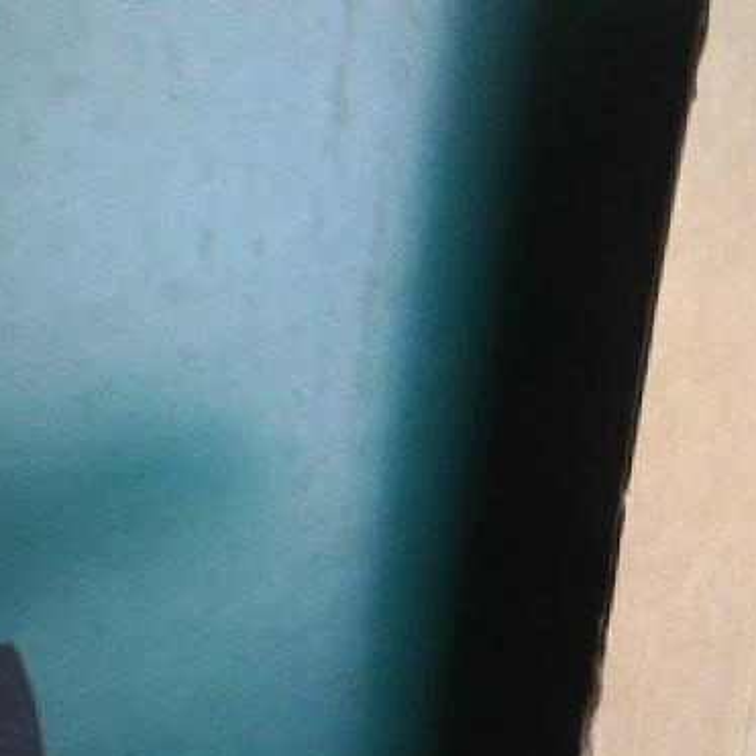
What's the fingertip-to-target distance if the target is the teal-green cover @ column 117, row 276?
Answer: 9.2 cm
